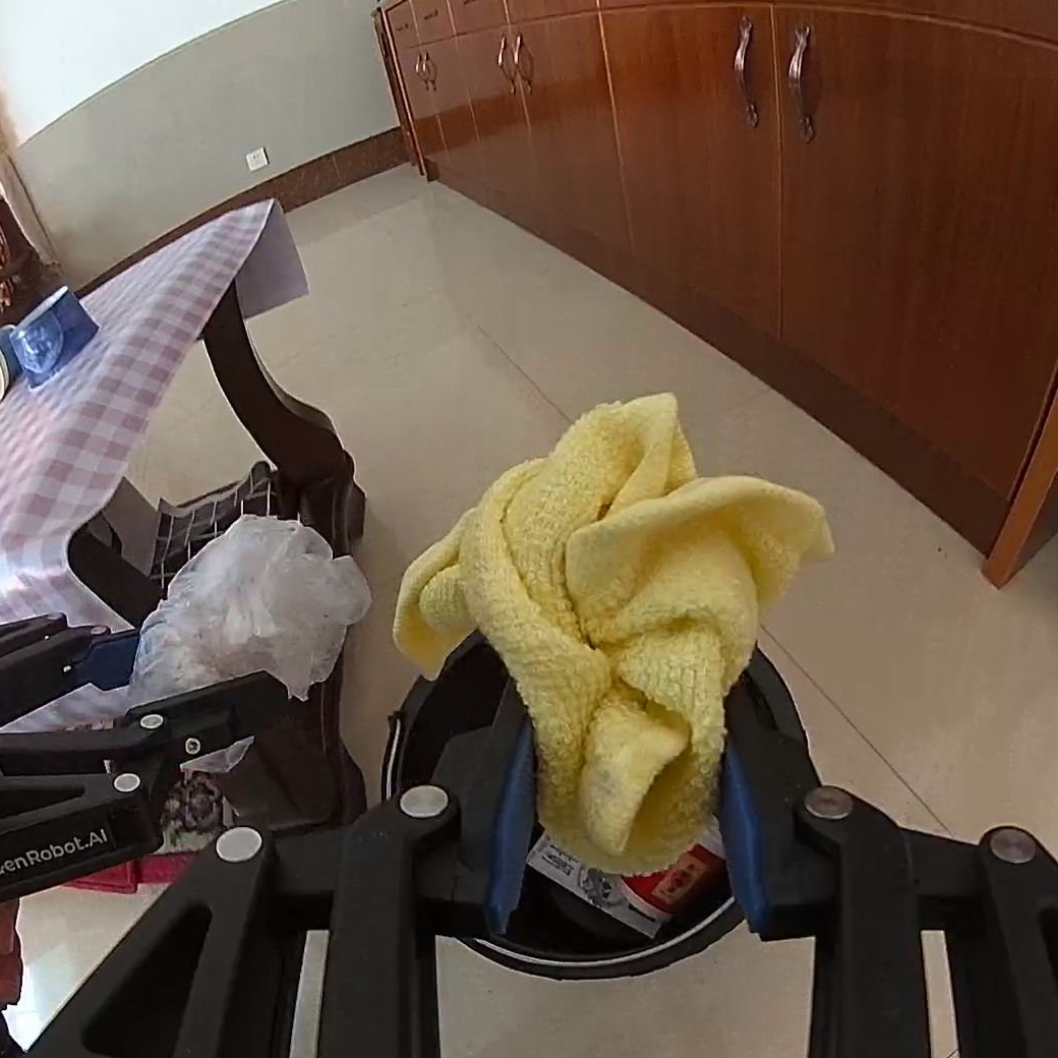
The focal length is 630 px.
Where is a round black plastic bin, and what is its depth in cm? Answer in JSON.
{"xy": [571, 929], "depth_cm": 43.5}
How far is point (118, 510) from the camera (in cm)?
61.9
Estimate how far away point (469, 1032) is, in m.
0.401
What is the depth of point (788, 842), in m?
0.072
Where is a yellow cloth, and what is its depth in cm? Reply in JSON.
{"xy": [615, 575], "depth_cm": 10.5}
